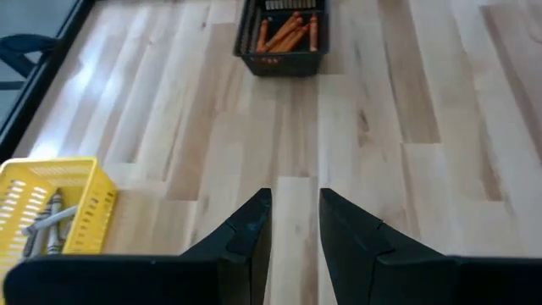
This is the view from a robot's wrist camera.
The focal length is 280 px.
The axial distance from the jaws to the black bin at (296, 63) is 25.5 centimeters.
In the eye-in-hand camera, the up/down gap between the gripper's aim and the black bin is 4.6 centimeters up.
